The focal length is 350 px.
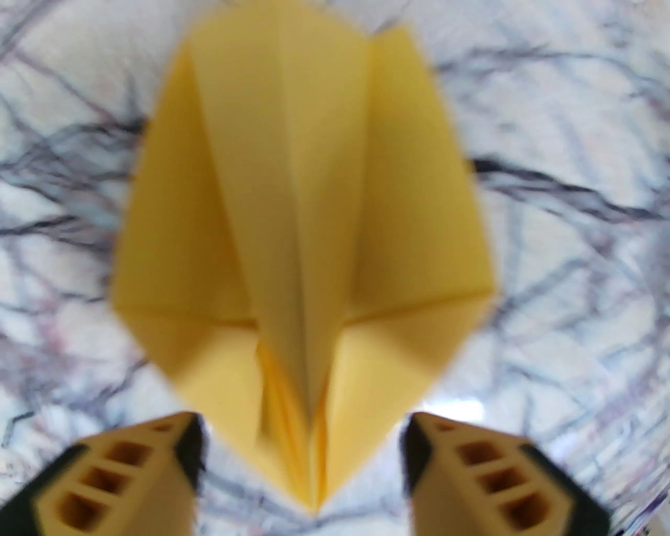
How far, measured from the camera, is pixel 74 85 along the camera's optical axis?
11.1 centimetres

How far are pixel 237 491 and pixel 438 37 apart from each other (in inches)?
8.55

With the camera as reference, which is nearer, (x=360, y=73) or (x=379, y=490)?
(x=360, y=73)

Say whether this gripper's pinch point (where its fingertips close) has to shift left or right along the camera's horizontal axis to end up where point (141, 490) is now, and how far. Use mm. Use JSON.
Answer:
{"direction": "left", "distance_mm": 27}

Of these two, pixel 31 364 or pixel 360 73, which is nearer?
pixel 360 73

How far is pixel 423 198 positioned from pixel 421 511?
98 millimetres

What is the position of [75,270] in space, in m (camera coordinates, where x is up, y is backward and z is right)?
(-0.005, -0.122, -0.095)

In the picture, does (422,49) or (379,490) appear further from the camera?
(379,490)

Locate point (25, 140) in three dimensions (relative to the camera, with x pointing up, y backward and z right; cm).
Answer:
(5.4, -11.4, -12.9)

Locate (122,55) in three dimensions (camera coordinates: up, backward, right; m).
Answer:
(0.082, -0.109, -0.074)

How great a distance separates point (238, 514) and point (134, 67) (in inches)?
8.39

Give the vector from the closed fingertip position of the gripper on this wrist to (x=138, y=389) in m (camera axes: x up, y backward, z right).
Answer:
(-0.011, -0.038, -0.066)

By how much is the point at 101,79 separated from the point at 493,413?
0.224m

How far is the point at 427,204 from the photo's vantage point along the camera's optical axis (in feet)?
0.372

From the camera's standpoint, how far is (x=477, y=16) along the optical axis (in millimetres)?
104

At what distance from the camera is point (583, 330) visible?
0.403ft

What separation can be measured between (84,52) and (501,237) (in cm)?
19.1

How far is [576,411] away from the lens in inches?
5.12

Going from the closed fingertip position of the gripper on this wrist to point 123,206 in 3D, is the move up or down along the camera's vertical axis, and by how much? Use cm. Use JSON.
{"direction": "up", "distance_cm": 6.5}

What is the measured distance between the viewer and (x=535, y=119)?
0.361ft

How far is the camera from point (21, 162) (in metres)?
0.115

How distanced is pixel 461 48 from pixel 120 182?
0.142m

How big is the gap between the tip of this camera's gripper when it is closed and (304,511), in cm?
9.3

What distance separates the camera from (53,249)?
12.1 centimetres

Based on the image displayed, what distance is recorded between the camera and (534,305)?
121 millimetres
